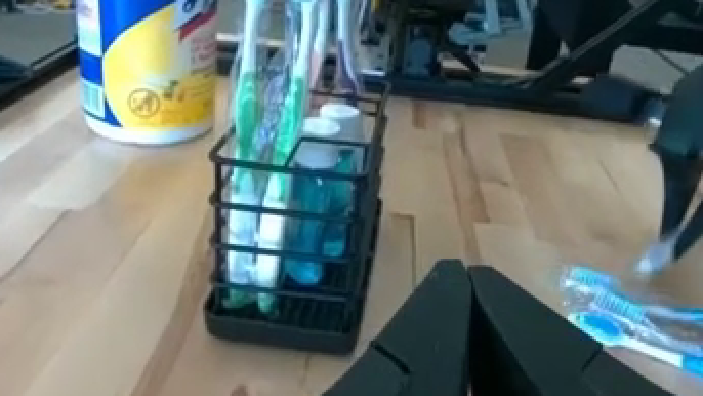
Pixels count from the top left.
<question>How wide does the hand have to open to take the yellow label at <160, 58> in cm?</question>
<answer>About 8.6 cm</answer>
